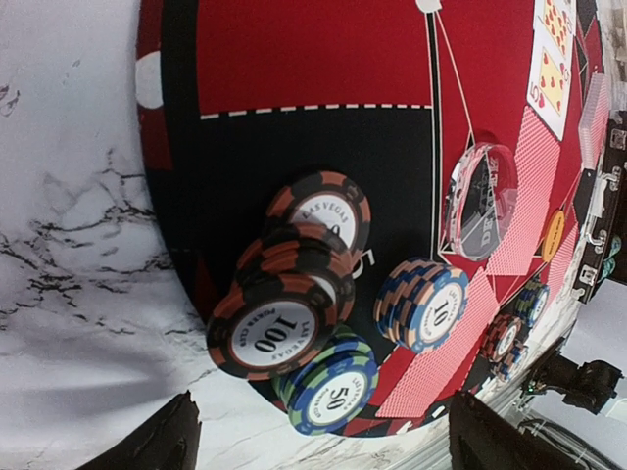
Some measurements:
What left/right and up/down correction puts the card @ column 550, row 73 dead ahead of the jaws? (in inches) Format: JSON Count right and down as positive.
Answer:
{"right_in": 6.2, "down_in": -4.8}
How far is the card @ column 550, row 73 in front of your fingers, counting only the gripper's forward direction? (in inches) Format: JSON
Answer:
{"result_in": 5.6}
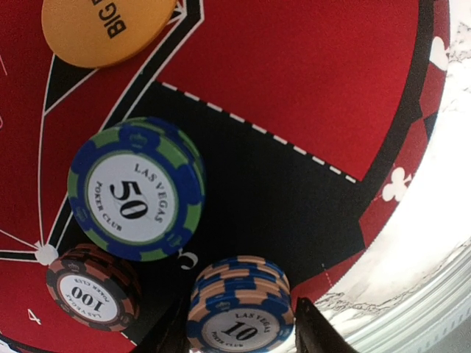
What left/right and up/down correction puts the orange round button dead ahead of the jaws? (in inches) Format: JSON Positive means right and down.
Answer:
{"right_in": -1.8, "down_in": -4.1}
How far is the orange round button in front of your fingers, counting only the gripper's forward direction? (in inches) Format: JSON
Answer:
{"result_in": 0.3}
